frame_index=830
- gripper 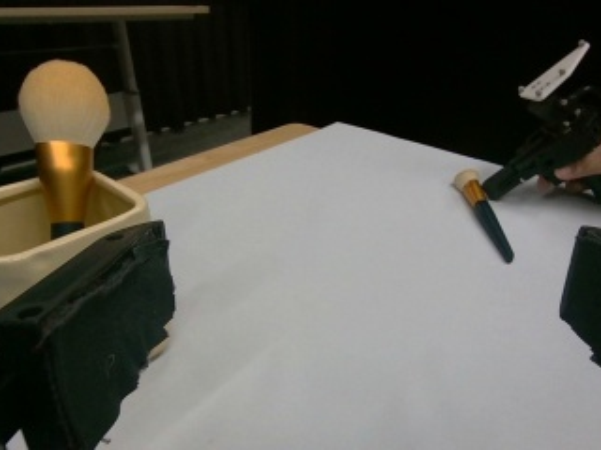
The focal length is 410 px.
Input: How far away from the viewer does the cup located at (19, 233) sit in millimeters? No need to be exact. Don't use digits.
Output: two hundred fifty-three millimetres
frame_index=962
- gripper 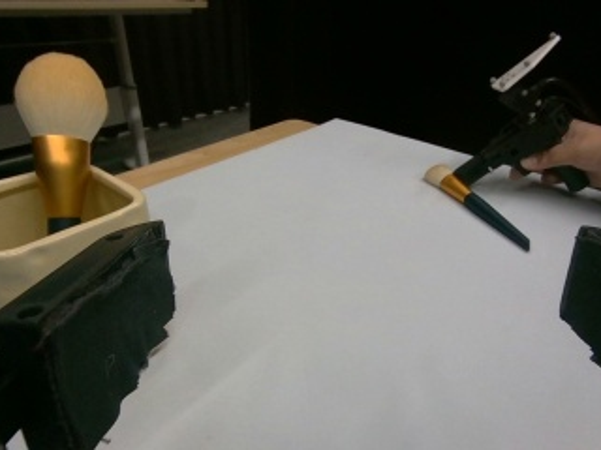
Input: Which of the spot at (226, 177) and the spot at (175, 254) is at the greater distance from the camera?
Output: the spot at (226, 177)
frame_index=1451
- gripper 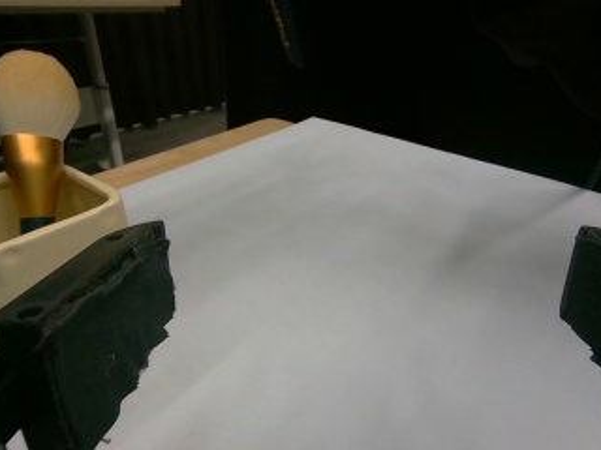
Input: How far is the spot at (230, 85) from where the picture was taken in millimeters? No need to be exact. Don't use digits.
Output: one thousand five hundred sixty-eight millimetres
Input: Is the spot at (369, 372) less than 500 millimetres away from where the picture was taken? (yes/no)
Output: yes
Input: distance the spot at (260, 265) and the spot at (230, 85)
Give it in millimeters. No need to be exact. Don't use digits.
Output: one thousand three hundred fifty-nine millimetres
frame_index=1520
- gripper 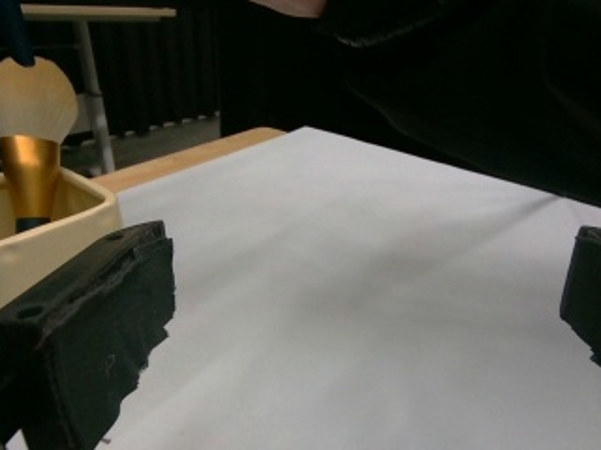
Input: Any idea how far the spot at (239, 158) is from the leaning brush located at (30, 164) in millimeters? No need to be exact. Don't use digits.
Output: three hundred sixty millimetres
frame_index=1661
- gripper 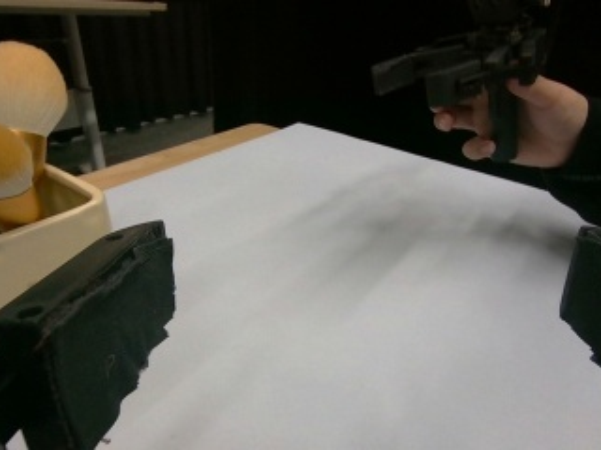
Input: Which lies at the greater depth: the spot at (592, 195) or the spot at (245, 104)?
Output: the spot at (245, 104)
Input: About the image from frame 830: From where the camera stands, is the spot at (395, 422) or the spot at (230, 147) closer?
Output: the spot at (395, 422)
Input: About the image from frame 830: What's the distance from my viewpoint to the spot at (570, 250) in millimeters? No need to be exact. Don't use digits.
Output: three hundred ninety-one millimetres
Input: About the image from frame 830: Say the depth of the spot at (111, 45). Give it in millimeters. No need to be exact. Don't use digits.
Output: one thousand eight hundred six millimetres
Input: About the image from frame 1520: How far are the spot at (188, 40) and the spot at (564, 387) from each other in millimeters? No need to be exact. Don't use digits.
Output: two thousand five hundred eighty-two millimetres
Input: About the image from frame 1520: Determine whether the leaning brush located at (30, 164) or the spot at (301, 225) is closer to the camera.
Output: the leaning brush located at (30, 164)
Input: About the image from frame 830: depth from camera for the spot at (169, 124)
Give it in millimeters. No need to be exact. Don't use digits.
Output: two thousand four hundred eight millimetres
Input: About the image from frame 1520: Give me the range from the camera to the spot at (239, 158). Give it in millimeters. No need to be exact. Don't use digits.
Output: five hundred eighty-six millimetres
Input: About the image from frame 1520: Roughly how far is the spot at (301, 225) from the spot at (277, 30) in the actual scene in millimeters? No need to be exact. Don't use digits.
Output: one thousand eighty-three millimetres
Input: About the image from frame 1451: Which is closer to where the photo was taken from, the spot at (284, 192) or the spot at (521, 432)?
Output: the spot at (521, 432)
